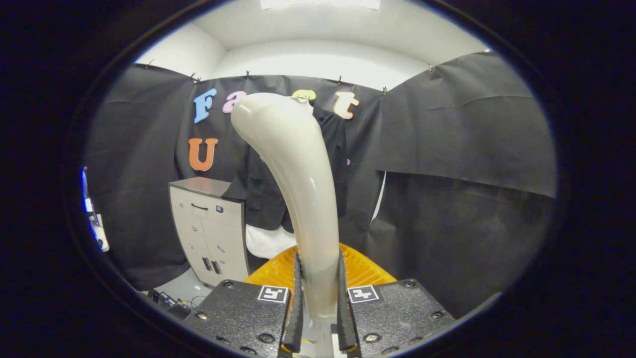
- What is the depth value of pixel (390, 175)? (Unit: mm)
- Looks like 1094 mm.
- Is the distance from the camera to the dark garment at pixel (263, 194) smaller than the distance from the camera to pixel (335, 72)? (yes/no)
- Yes.
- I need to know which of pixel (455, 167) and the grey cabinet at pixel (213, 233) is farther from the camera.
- The grey cabinet at pixel (213, 233) is more distant.
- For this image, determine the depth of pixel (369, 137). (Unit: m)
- Approximately 1.179 m.
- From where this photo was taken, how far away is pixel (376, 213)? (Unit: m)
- 1.224 m, roughly.
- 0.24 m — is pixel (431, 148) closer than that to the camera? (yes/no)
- No.
